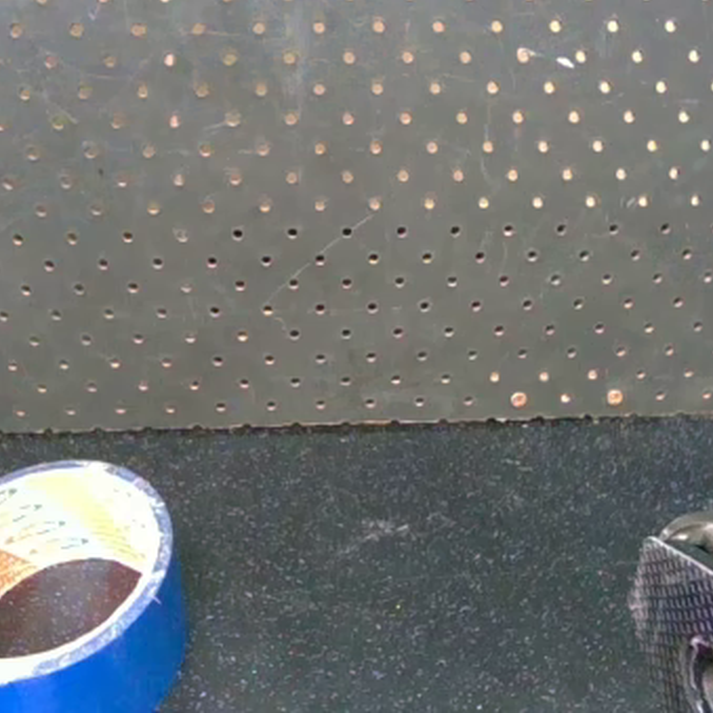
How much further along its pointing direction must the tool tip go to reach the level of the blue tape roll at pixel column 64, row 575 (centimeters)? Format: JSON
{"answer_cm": 12.9}
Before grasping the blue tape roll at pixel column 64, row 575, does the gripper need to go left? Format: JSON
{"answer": true}
